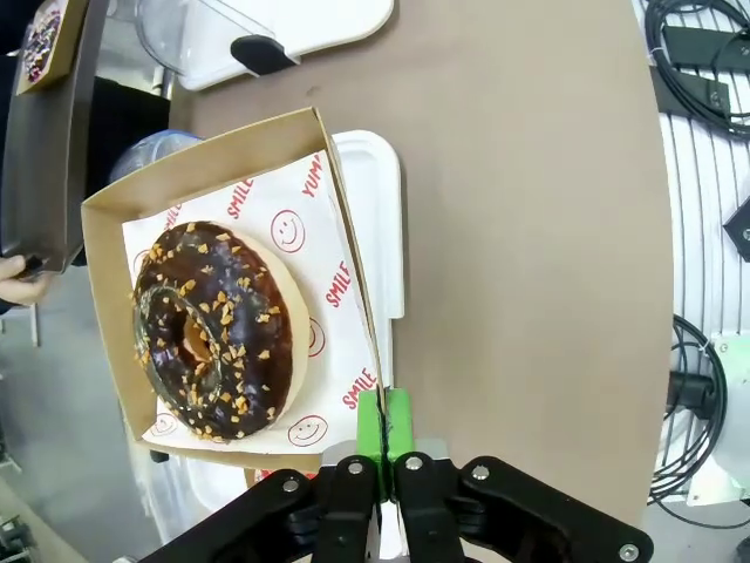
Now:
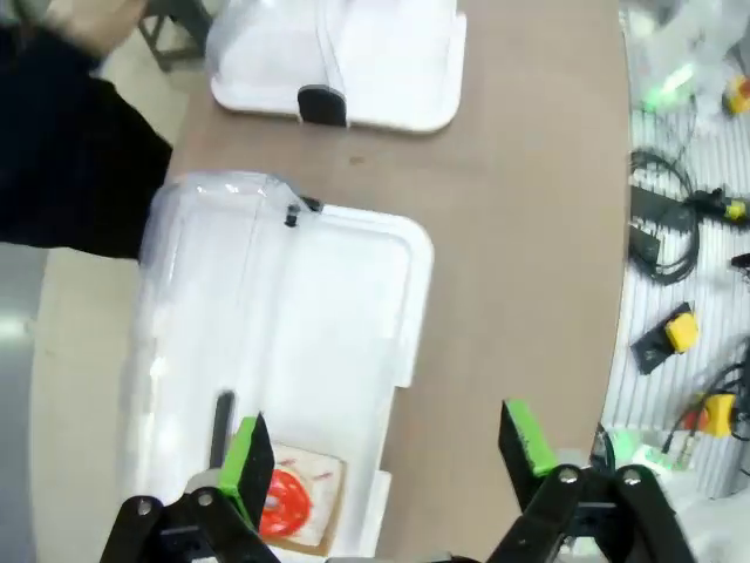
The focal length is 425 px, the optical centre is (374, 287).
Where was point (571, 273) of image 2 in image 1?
[587, 137]
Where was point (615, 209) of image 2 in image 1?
[627, 46]
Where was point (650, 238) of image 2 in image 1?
[712, 83]
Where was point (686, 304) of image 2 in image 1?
out of view
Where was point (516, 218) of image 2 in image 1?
[497, 90]
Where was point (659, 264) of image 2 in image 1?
[735, 113]
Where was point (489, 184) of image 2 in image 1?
[455, 63]
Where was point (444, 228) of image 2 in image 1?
[415, 126]
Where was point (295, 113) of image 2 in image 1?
[245, 70]
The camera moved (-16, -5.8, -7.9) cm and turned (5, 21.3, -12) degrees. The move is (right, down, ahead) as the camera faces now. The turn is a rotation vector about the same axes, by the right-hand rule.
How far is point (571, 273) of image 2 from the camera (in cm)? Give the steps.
Match in image 1: (587, 137)
Lens distortion: too large to triangulate
Depth by eye ~ 47.6 cm
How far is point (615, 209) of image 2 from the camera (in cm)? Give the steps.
Match in image 1: (627, 46)
Lens distortion: too large to triangulate
Depth by eye ~ 48.1 cm
